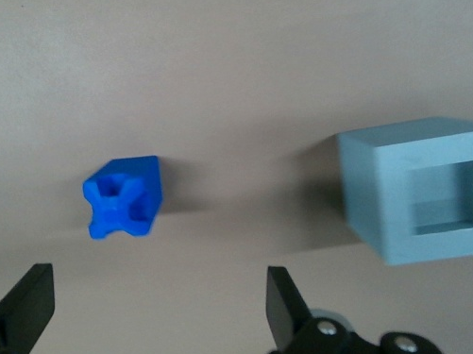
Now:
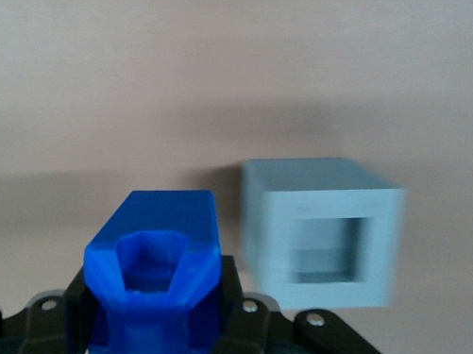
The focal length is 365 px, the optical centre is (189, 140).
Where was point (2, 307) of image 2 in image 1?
[131, 302]
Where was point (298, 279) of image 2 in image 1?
[419, 232]
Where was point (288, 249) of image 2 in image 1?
[405, 201]
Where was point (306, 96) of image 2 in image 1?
[388, 64]
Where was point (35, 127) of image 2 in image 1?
[144, 132]
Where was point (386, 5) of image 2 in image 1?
out of view
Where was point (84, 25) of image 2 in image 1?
[175, 35]
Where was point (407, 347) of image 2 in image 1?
out of view
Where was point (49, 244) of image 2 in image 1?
[167, 238]
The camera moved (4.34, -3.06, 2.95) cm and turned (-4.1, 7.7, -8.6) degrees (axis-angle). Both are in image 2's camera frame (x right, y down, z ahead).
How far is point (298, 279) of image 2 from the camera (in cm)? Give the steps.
In image 1: (419, 232)
Lens distortion: small
With the camera's turn undone = (419, 232) rotated by (4.1, -7.7, 8.6) degrees = (340, 226)
Disparity in y = 226 - 279 = -53 px
Pixels from centre = 226 - 140 = 86 px
Depth = (focal length * move down - pixels from centre * move ahead) / disparity = (365 * (-3.06) - 86 * 2.95) / (-53) = (-1116.9 - 253.7) / (-53) = -1370.6 / (-53) = 25.9 cm
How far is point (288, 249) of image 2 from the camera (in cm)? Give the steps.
In image 1: (405, 201)
Lens distortion: small
With the camera's turn undone = (405, 201) rotated by (4.1, -7.7, 8.6) degrees = (333, 197)
Disparity in y = 197 - 249 = -52 px
Pixels from centre = 197 - 140 = 57 px
Depth = (focal length * move down - pixels from centre * move ahead) / disparity = (365 * (-3.06) - 57 * 2.95) / (-52) = (-1116.9 - 168.15) / (-52) = -1285.05 / (-52) = 24.7 cm
